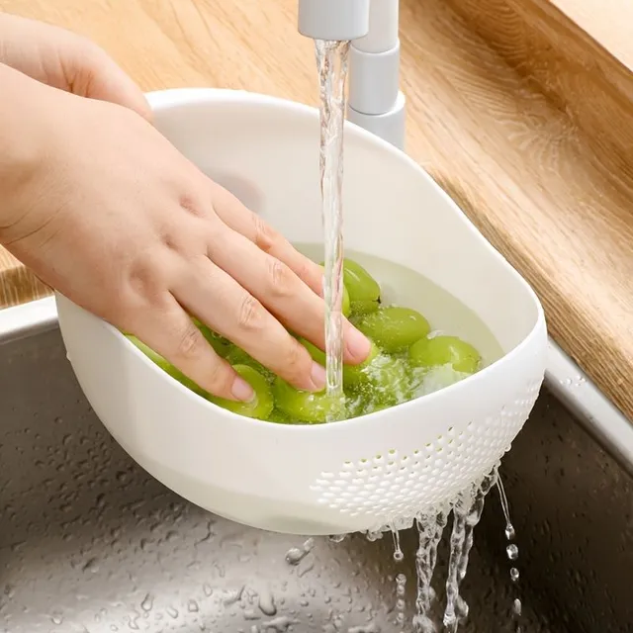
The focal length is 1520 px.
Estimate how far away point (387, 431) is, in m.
0.645
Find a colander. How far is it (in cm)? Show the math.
Pixel: (345, 449)
Opposite edges: (270, 97), (361, 528)
Size in pixels = √((361 - 270)² + (528 - 97)²) = 441 px
Physical size ≈ 20.0 cm
Distance from the camera = focal length × physical size / size in pixels = 1520 × 20.0 / 441 = 68.9 cm
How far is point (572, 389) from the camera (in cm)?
79.9
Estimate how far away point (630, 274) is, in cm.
83.2
